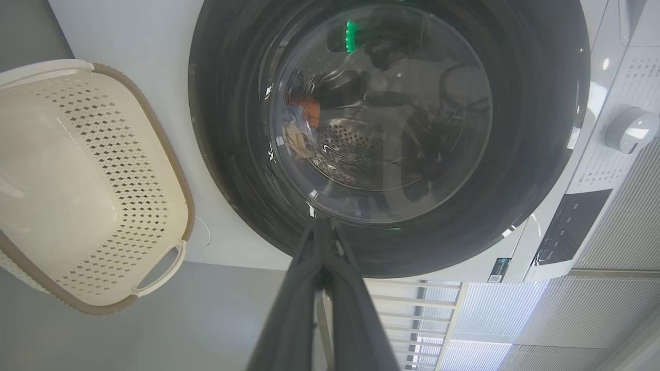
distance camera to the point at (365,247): 40.1 cm.
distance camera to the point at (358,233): 40.2 cm.
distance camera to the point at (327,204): 41.3 cm.
